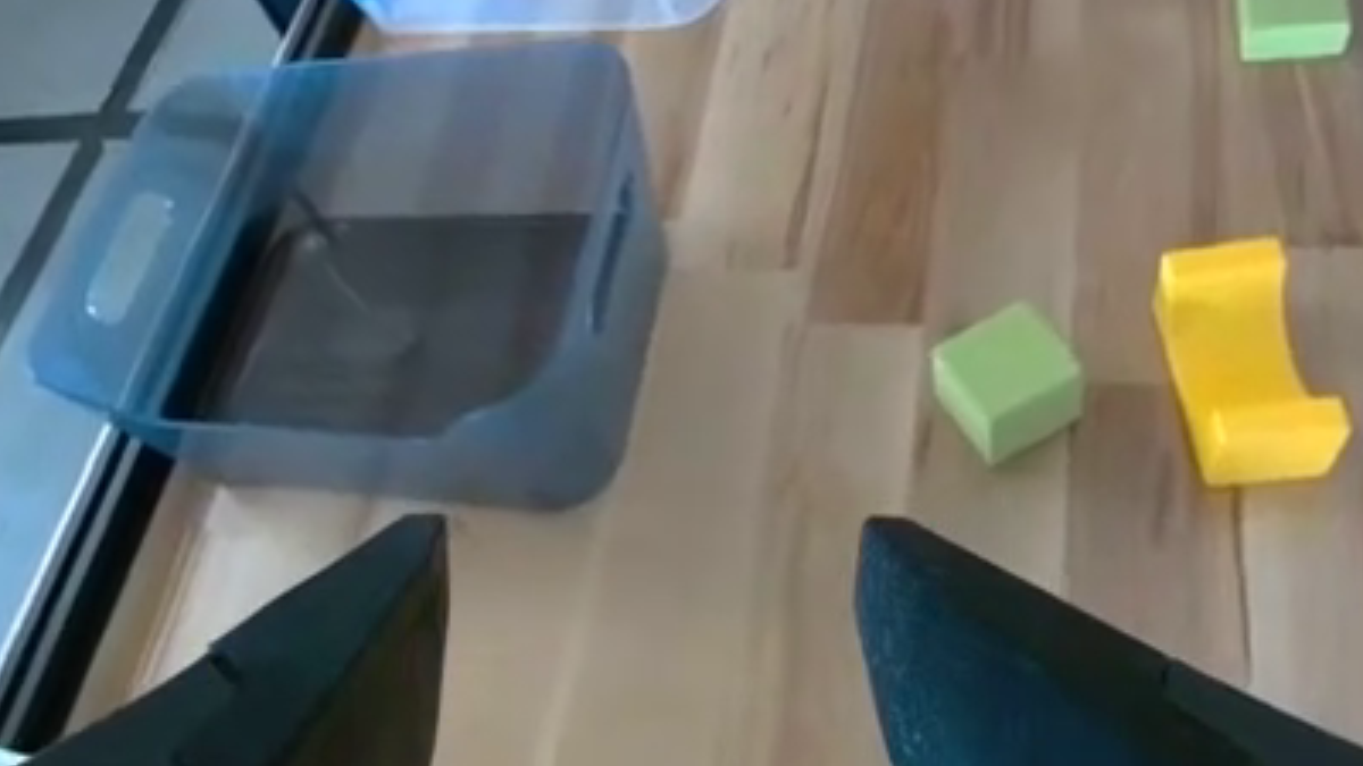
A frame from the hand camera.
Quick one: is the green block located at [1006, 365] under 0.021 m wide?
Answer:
no
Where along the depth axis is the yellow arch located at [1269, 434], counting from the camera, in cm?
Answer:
28.0 cm
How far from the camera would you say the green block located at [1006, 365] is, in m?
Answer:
0.310 m
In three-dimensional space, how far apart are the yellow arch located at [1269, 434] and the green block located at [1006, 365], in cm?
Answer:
6.6 cm
